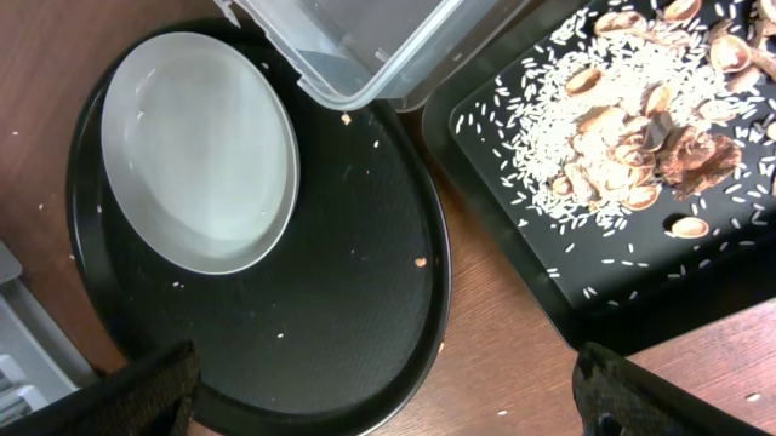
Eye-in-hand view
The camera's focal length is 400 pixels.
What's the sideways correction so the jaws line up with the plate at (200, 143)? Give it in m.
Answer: I'd say 0.15 m to the left.
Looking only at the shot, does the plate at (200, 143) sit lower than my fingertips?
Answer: No.
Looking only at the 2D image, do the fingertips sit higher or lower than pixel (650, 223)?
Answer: In the 2D image, the fingertips appear lower than pixel (650, 223).
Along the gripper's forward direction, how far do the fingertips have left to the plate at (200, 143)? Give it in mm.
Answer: That'd be 243 mm.
